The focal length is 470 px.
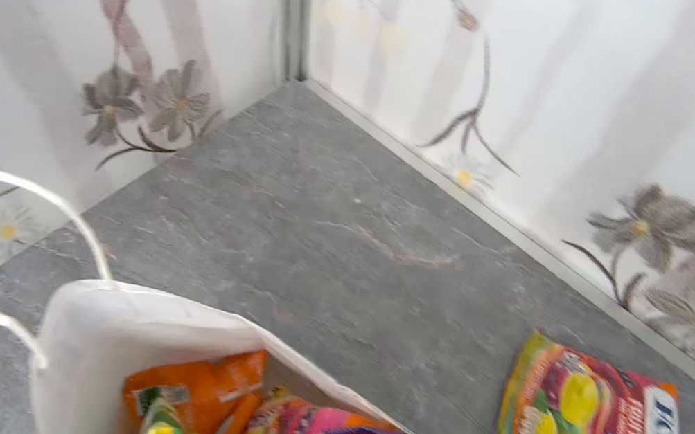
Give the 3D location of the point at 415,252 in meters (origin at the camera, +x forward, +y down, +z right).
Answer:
(0.586, 0.042, 0.073)

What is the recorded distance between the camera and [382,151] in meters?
0.678

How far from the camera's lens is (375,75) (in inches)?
26.31

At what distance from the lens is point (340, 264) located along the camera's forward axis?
0.561 meters

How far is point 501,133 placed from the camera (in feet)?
1.937

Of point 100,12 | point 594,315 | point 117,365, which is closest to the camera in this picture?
point 117,365

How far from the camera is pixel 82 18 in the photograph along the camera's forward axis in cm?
47.0

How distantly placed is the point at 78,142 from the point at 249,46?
266 millimetres

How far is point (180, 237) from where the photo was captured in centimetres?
55.4

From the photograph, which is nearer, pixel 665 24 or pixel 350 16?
pixel 665 24

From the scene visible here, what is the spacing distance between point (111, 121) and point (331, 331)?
0.367 metres

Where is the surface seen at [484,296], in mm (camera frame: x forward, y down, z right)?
(561, 86, 143)

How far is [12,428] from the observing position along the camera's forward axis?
1.313 ft

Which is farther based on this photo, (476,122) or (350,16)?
(350,16)

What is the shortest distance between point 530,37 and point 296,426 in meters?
0.416

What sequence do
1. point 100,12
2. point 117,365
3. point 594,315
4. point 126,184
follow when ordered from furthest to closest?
1. point 126,184
2. point 594,315
3. point 100,12
4. point 117,365

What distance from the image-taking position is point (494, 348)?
527 millimetres

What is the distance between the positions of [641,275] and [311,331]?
0.338 m

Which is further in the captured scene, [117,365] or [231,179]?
[231,179]

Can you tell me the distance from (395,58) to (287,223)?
9.15 inches

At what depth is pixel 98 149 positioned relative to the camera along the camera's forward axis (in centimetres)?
56.3

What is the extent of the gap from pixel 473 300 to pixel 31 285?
516 mm

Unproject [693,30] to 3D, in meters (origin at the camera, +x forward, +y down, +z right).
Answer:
(0.448, -0.128, 0.256)
